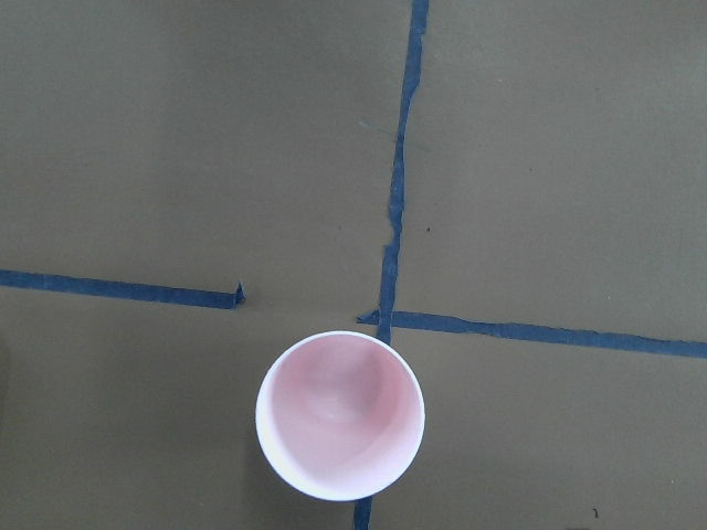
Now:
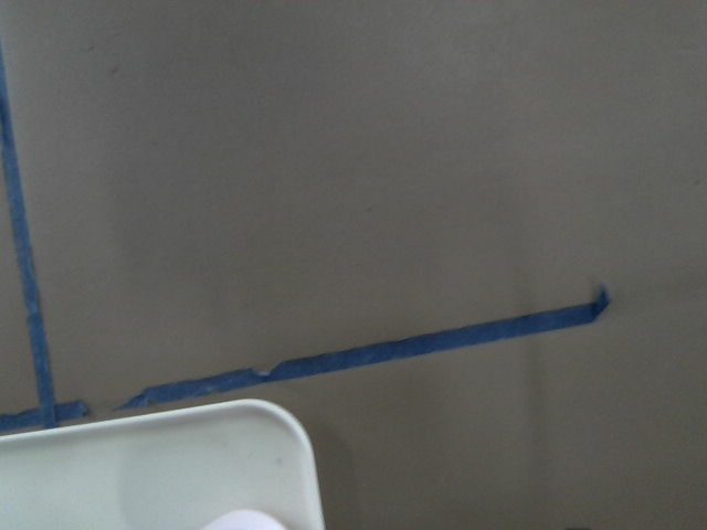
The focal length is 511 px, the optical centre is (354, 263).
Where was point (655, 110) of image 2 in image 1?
[330, 163]
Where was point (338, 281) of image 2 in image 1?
[43, 215]
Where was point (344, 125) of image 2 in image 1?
[89, 88]
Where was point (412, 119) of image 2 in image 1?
[146, 104]
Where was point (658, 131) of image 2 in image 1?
[327, 180]
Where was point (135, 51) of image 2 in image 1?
out of view
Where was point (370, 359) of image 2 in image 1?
[49, 286]
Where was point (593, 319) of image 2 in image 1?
[231, 307]
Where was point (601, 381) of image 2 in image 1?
[221, 355]
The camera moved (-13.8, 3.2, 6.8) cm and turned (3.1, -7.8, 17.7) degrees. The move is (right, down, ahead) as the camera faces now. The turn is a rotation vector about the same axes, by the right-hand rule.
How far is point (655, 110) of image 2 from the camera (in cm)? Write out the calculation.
Match in image 1: (330, 163)
Lens distortion: small
Corrected for the turn = (330, 163) rotated by (-3.1, 7.8, -17.7) degrees = (374, 192)
Disparity in x = 374 − 655 = -281 px
Pixels from centre = 374 − 354 = 20 px
Depth = (focal length × move right − pixels from centre × move ahead) ÷ disparity = (511 × (-13.8) − 20 × 6.8) ÷ (-281) = (-7051.8 − 136) ÷ (-281) = -7187.8 ÷ (-281) = 25.6 cm
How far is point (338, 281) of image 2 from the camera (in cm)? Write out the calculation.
Match in image 1: (43, 215)
Lens distortion: small
Corrected for the turn = (43, 215) rotated by (-3.1, 7.8, -17.7) degrees = (135, 325)
Disparity in x = 135 − 338 = -203 px
Pixels from centre = 135 − 354 = -219 px
Depth = (focal length × move right − pixels from centre × move ahead) ÷ disparity = (511 × (-13.8) − (-219) × 6.8) ÷ (-203) = (-7051.8 − (-1489.2)) ÷ (-203) = -5562.6 ÷ (-203) = 27.4 cm
